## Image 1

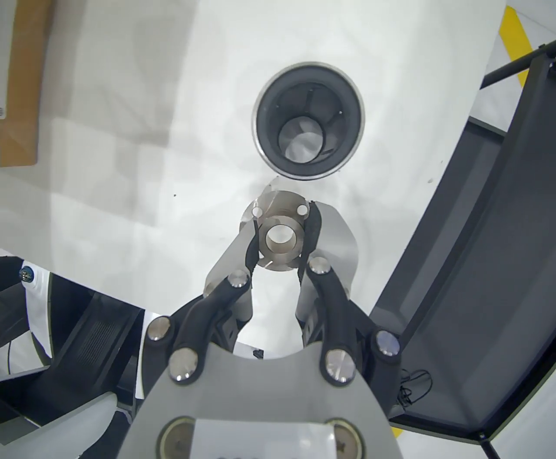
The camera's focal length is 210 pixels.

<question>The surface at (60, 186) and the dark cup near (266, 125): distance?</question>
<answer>9.0 inches.</answer>
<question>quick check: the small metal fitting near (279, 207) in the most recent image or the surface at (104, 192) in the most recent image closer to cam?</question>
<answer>The small metal fitting near (279, 207) in the most recent image.</answer>
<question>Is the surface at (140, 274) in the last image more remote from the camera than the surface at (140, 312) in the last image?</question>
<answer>No.</answer>
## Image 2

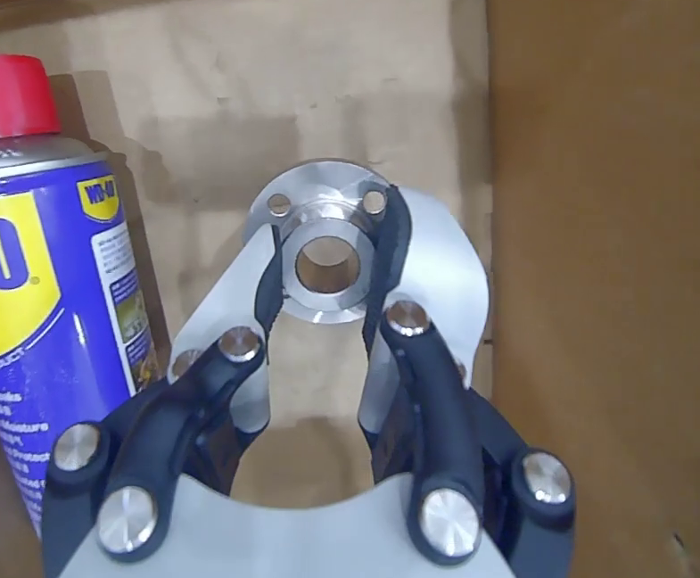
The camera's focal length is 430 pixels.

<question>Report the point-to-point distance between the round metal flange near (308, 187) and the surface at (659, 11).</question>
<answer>3.6 inches.</answer>
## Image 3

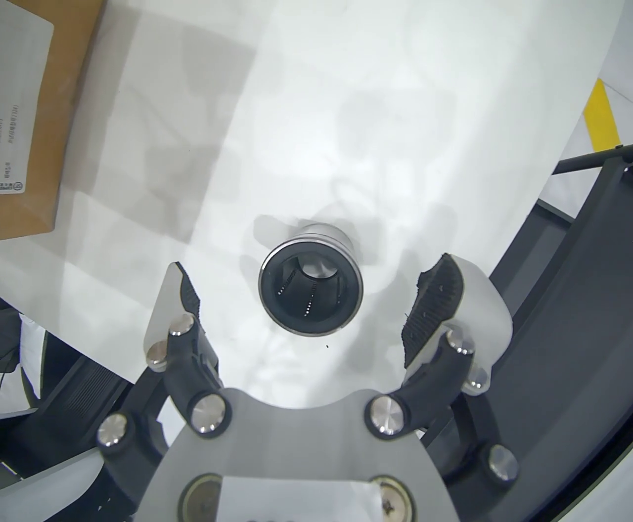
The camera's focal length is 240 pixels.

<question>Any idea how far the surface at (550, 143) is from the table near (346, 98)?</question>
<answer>5.5 inches.</answer>
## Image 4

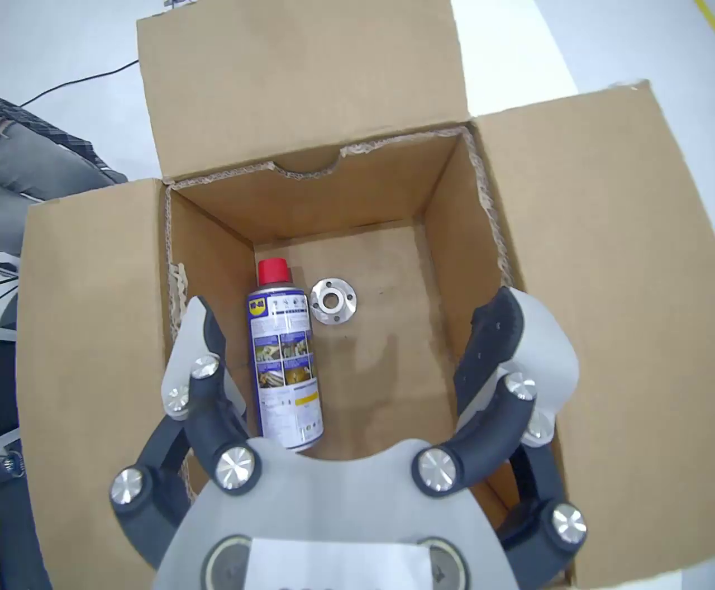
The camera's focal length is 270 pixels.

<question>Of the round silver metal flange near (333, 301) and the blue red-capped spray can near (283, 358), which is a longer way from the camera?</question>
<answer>The round silver metal flange.</answer>
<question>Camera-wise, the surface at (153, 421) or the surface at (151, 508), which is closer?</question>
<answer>The surface at (151, 508).</answer>
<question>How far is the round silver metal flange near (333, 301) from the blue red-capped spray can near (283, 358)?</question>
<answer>3.7 inches.</answer>
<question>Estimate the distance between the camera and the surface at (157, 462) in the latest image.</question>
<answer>2.9 inches.</answer>
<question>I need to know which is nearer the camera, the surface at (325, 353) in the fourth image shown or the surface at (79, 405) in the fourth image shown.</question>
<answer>The surface at (79, 405) in the fourth image shown.</answer>
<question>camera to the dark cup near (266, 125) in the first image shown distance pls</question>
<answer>3.9 inches.</answer>
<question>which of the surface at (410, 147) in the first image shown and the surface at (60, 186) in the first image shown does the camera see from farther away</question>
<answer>The surface at (60, 186) in the first image shown.</answer>
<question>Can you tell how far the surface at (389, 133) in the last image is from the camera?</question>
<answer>7.2 inches.</answer>
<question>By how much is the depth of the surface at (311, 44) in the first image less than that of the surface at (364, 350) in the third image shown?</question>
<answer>2.0 inches.</answer>
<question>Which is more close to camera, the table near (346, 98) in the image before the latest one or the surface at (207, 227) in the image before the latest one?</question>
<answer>The table near (346, 98) in the image before the latest one.</answer>
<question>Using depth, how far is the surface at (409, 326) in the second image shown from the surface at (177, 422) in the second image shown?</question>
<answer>1.9 inches.</answer>
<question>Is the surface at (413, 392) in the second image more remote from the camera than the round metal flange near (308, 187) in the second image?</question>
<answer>No.</answer>
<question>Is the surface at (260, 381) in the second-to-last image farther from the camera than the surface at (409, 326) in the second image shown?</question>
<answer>Yes.</answer>
